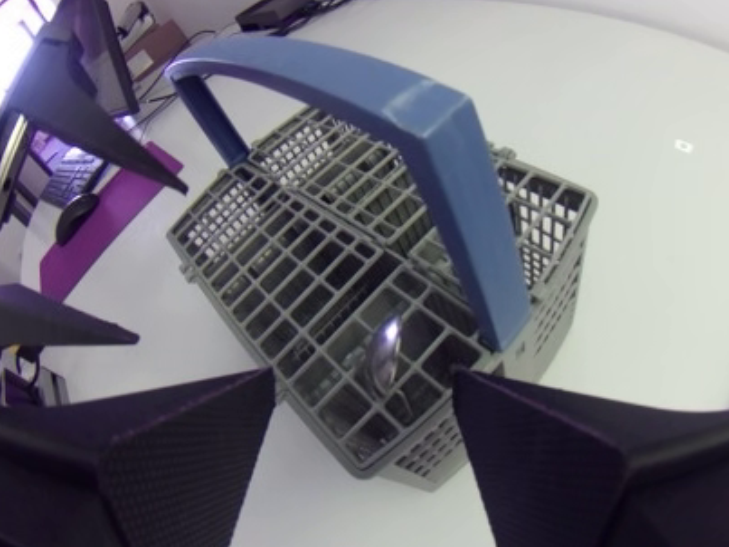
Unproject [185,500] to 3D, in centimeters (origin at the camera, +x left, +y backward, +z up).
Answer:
(3.2, -6.1, -4.1)

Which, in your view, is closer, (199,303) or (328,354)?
(328,354)

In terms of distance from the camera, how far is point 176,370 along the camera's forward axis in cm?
35.1

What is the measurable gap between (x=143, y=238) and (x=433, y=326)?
1.623 feet

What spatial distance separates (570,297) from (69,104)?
0.800ft

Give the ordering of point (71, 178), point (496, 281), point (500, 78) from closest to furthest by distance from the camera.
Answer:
point (496, 281), point (500, 78), point (71, 178)

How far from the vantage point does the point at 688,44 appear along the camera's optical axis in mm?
354

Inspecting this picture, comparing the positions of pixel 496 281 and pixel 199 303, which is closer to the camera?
pixel 496 281

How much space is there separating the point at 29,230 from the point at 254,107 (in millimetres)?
779

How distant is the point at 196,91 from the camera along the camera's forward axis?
0.218m

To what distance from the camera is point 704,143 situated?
0.900ft

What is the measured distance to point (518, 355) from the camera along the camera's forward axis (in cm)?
14.6

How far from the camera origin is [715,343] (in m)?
0.193

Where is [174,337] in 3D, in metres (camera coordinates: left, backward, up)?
(0.189, -0.376, -0.064)

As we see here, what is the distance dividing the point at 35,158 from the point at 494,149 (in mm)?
4890

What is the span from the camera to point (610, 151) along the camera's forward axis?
0.311m

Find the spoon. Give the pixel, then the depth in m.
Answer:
(386, 357), 0.128 m

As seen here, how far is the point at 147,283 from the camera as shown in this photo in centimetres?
44.7
